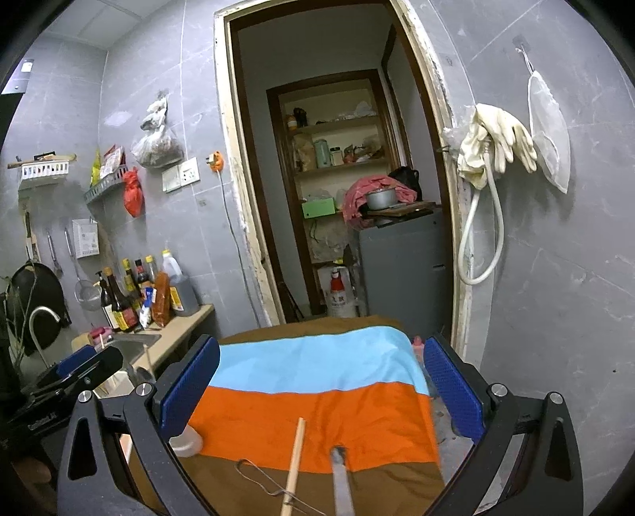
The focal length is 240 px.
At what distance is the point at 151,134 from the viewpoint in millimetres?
626

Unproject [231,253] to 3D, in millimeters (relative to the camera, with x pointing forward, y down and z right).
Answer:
(816, -48, -308)

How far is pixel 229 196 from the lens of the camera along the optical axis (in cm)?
75.8

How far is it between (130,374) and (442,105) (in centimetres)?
100.0

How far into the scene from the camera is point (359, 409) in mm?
328

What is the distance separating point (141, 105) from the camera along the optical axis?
25.61 inches

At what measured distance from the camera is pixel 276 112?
1739 mm

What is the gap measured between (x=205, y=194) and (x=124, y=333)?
2.109 feet

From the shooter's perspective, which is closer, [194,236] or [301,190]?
[194,236]

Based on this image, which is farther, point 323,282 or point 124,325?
point 323,282

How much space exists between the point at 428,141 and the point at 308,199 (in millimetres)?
1100

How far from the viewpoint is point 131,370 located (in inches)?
8.58

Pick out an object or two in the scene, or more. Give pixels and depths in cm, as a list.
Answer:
- chopstick (294, 461): 24.9 cm

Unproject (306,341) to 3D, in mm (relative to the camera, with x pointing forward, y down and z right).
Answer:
(505, 159, -28)

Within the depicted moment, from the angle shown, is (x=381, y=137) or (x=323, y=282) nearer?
(x=381, y=137)

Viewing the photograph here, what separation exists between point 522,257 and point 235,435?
0.816 m

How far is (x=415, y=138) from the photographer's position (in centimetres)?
136.8

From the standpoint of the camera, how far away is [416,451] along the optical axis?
0.237 m
